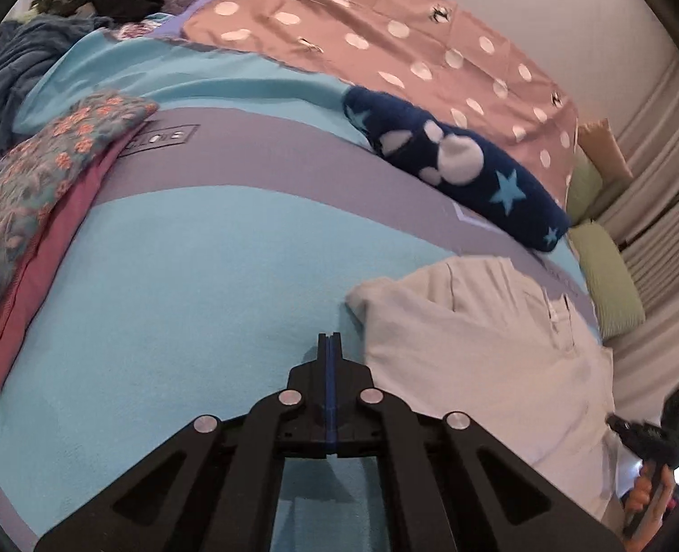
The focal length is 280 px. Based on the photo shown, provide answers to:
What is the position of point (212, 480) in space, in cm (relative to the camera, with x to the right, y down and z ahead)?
(-3.2, 5.2, 5.1)

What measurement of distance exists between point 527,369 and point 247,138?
29.4 cm

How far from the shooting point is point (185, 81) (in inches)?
10.75

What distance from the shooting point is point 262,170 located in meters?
0.18

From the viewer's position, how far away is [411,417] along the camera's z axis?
0.07 m

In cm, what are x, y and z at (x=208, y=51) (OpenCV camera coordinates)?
(-23.2, -40.2, 33.1)

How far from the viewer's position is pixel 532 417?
13.8 centimetres

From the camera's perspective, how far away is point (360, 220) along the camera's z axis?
0.596 feet

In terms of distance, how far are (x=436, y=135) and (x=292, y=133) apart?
0.544ft

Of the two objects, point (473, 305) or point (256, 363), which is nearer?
point (256, 363)

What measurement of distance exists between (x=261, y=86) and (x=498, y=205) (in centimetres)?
36.0

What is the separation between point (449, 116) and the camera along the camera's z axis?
1.800 ft

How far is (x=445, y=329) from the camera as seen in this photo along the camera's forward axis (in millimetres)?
139

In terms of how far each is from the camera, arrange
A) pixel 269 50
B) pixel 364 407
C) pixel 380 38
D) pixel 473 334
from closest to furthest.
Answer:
pixel 364 407
pixel 473 334
pixel 269 50
pixel 380 38

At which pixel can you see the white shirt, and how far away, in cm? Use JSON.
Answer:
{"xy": [491, 339], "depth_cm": 15.8}

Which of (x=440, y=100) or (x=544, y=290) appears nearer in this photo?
(x=544, y=290)

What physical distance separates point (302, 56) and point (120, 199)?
481 mm

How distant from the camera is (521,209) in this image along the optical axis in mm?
295
